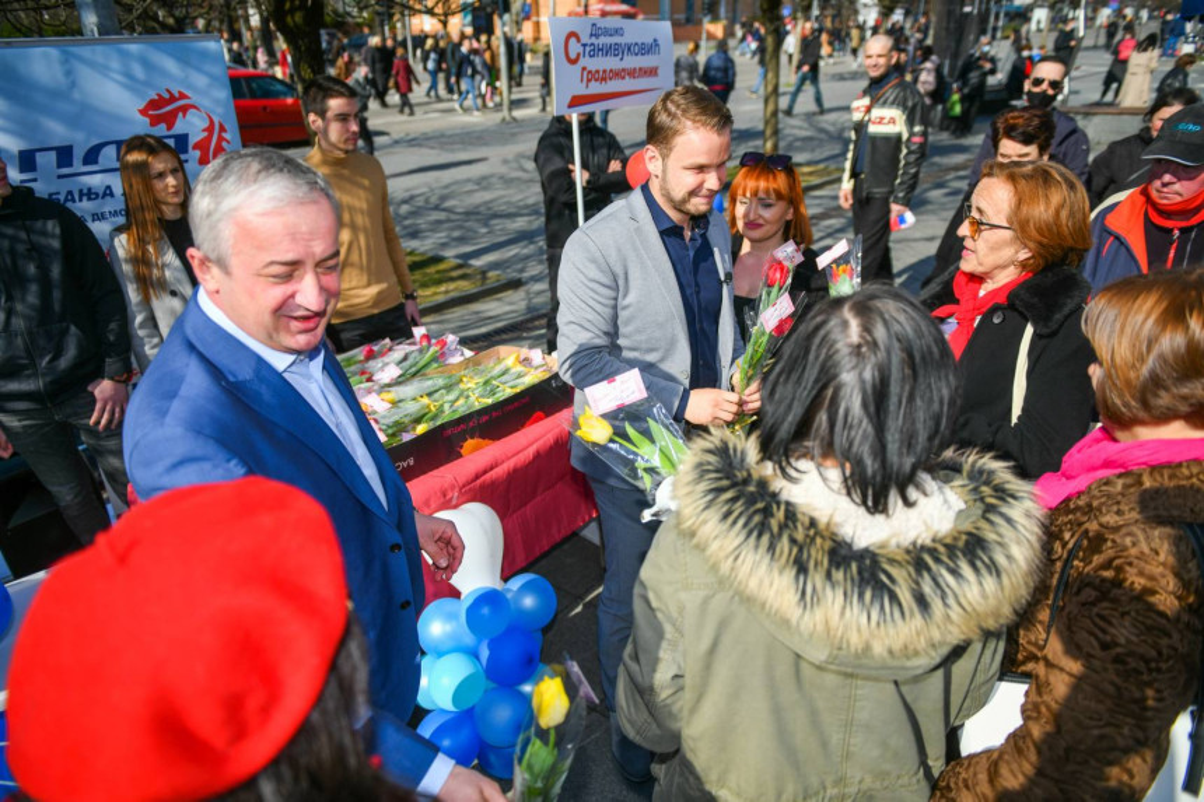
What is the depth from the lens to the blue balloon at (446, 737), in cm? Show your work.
Edges: (417, 731), (478, 731)
Physical span across the view ≈ 21.9 cm
Span in pixels = 478 - 417 = 61 px
Focal length ≈ 720 px
Distance = focal length * physical span / span in pixels = 720 * 21.9 / 61 = 258.5 cm
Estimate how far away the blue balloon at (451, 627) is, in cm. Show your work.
Edges: (418, 640), (477, 640)
Physical span across the view ≈ 24.3 cm
Span in pixels = 477 - 418 = 59 px
Distance = focal length * physical span / span in pixels = 720 * 24.3 / 59 = 296.5 cm
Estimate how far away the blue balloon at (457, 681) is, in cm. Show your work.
Edges: (457, 652), (457, 711)
Physical span across the view ≈ 22.8 cm
Span in pixels = 711 - 652 = 59 px
Distance = focal length * physical span / span in pixels = 720 * 22.8 / 59 = 278.2 cm
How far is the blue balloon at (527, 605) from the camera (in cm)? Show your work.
Edges: (530, 573), (530, 630)
Physical span across the view ≈ 25.1 cm
Span in pixels = 630 - 573 = 57 px
Distance = focal length * physical span / span in pixels = 720 * 25.1 / 57 = 317.1 cm
